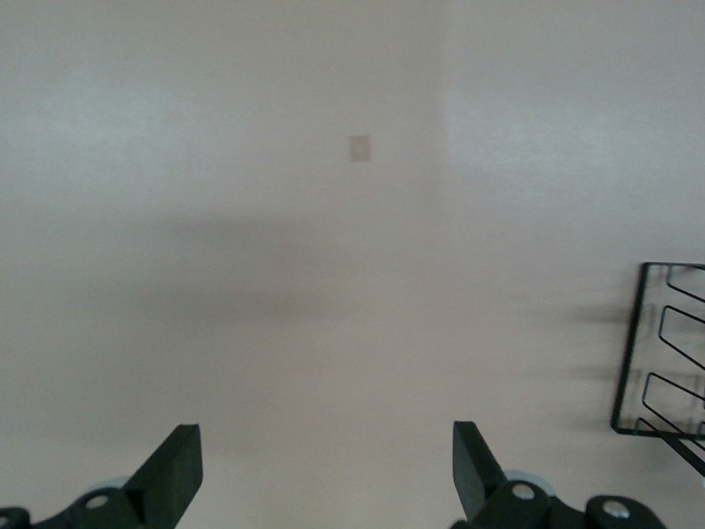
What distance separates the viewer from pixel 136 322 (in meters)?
0.573

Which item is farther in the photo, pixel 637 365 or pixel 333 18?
pixel 637 365

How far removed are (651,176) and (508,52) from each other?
221 mm

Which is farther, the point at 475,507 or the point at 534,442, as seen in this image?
the point at 534,442

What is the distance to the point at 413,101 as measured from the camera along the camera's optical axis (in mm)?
491

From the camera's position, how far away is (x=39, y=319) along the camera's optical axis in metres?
0.581

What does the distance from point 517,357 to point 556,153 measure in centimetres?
25.7

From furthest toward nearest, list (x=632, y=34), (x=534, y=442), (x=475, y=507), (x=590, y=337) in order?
(x=534, y=442)
(x=590, y=337)
(x=632, y=34)
(x=475, y=507)

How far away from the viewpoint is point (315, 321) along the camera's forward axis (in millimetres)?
557

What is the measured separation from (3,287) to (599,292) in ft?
2.562

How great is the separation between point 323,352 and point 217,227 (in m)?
0.211

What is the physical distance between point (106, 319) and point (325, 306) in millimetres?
301

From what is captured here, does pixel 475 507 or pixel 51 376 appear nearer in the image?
pixel 475 507

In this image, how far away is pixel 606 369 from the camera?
0.549m

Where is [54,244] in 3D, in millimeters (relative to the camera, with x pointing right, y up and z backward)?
(-396, 33, -555)

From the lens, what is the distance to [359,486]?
60.9 cm

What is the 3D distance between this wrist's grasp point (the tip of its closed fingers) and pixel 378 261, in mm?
380

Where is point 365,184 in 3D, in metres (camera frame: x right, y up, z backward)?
(0.011, 0.102, -0.515)

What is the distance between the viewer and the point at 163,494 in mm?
122

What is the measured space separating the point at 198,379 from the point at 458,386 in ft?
1.161

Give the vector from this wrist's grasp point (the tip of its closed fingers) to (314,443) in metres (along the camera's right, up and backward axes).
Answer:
(-0.048, -0.182, -0.434)

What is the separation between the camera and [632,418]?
56.2cm

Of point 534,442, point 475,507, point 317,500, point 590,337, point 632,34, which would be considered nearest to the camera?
point 475,507

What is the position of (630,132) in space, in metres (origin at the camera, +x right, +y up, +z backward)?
(0.314, 0.156, -0.484)

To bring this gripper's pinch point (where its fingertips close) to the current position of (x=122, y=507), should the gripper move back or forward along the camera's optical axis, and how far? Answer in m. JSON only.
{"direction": "back", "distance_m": 0.063}

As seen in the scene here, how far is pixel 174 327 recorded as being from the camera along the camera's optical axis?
1.875ft

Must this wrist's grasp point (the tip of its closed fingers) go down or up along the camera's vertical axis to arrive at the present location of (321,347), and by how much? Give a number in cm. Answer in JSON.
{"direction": "down", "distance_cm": 4.1}
